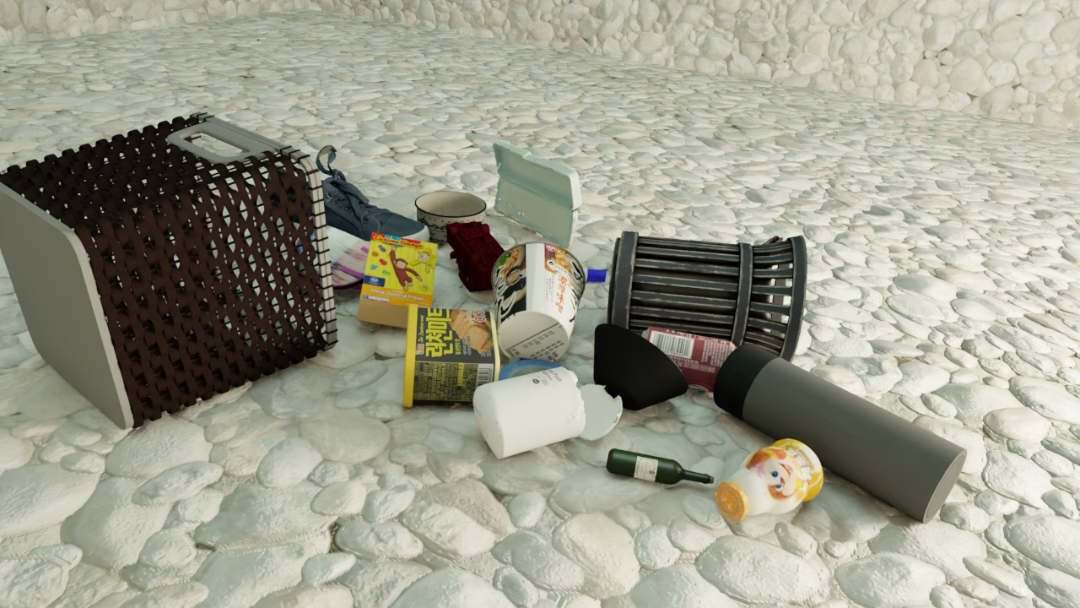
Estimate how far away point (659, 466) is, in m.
0.757
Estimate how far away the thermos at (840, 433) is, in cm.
81.1
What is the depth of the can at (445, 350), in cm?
88.4
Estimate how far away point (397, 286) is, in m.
0.996
